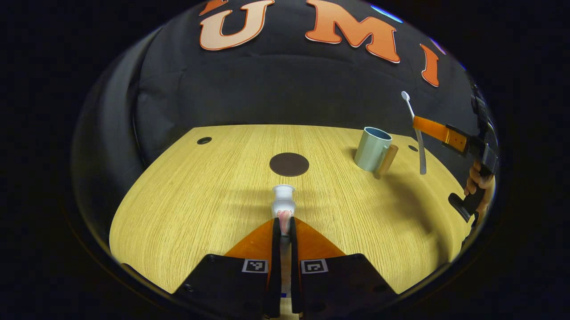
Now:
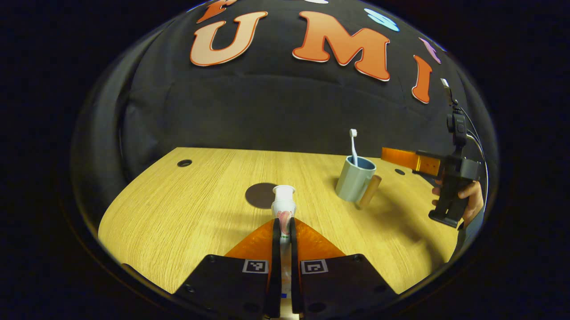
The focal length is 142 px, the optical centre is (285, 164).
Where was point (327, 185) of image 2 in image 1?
[345, 155]
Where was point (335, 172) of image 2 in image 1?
[353, 143]
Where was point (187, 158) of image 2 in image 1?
[206, 136]
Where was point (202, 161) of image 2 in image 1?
[222, 137]
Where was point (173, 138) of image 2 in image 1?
[189, 119]
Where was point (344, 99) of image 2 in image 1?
[358, 76]
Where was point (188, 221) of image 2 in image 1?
[214, 192]
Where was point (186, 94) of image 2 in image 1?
[201, 76]
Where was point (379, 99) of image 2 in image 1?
[391, 78]
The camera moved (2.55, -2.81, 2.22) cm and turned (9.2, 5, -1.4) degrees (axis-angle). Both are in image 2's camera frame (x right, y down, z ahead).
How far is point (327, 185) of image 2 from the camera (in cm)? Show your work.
In image 1: (345, 155)
Lens distortion: small
Without the rotation = (345, 155) rotated by (-9.2, -5, 1.4) degrees = (331, 179)
Parallax in y = 179 - 185 = -6 px, too small to triangulate
Depth by eye: about 39.7 cm
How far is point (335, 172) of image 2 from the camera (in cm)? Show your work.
In image 1: (353, 143)
Lens distortion: too large to triangulate
Depth by eye: about 46.6 cm
